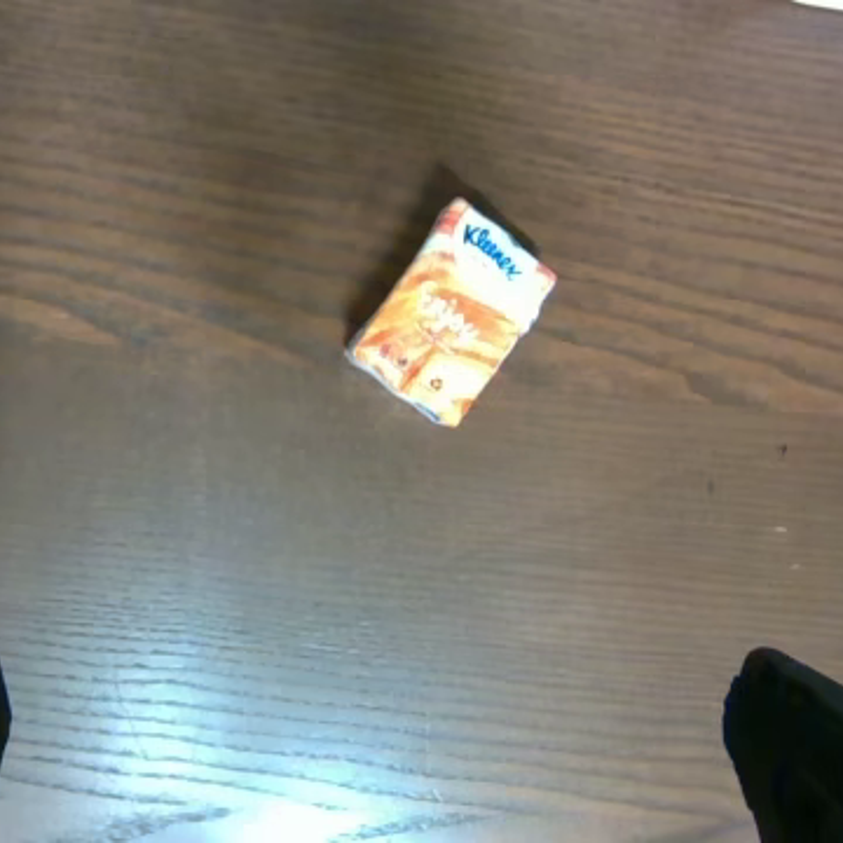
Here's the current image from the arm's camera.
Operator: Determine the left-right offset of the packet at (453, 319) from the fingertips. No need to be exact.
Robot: Right 3 cm
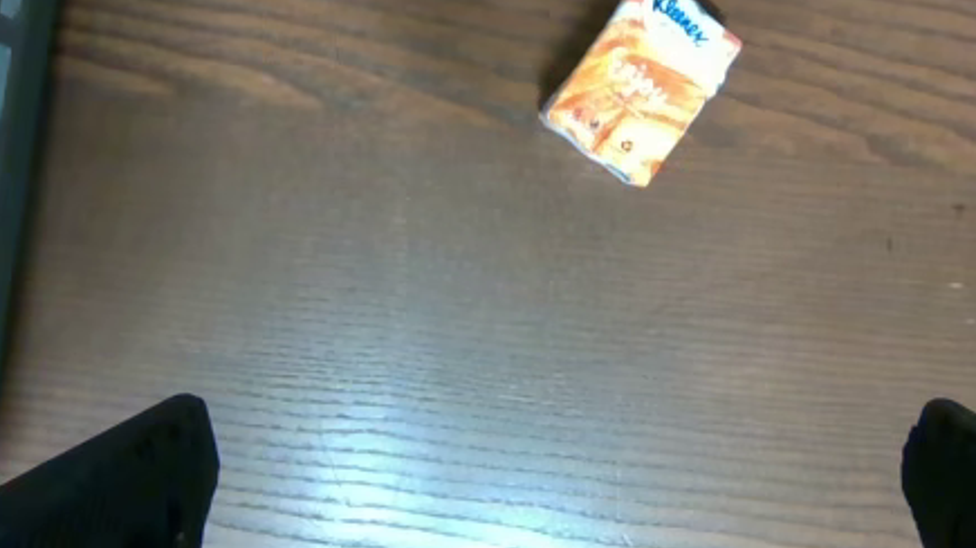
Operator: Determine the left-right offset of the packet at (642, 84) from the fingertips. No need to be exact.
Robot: Right 3 cm
